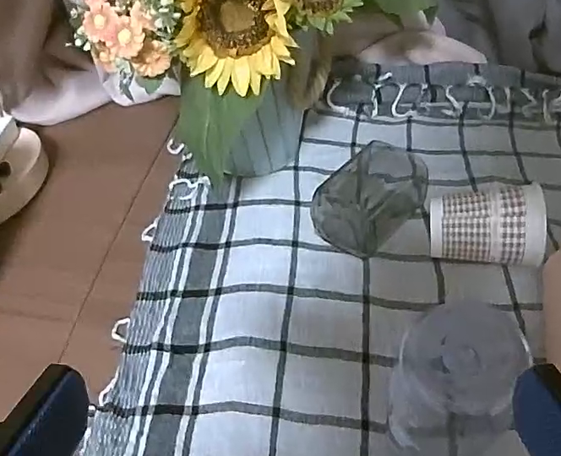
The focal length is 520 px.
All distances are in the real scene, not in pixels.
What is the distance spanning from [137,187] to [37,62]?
0.293 metres

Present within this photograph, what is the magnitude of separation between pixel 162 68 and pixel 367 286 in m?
0.231

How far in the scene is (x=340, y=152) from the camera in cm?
54.5

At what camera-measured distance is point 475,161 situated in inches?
20.45

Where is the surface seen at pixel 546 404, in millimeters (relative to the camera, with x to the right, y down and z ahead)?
(53, 36, 91)

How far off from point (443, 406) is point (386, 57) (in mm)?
490

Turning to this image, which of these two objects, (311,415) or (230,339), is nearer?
(311,415)

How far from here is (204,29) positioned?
349mm

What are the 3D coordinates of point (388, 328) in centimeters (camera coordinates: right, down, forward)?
(8.1, 7.6, 38.1)

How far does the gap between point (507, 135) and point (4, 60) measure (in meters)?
0.654

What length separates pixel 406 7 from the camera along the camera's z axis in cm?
46.9

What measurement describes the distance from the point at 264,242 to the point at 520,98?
0.362 m

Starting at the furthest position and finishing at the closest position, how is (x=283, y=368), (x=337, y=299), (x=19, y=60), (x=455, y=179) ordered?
(x=19, y=60)
(x=455, y=179)
(x=337, y=299)
(x=283, y=368)

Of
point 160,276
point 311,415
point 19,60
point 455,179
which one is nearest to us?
point 311,415

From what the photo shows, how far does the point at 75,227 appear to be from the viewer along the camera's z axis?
50.0 cm

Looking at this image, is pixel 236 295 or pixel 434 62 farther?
pixel 434 62

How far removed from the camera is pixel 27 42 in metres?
0.621

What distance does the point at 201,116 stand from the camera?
40.1 cm

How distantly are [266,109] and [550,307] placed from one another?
0.292 m

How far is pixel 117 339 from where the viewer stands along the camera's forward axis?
396 millimetres

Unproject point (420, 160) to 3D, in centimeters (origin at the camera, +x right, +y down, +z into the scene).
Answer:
(14.5, -7.1, 52.3)

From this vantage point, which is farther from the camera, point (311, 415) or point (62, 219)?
point (62, 219)

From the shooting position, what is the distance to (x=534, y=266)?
1.339 feet
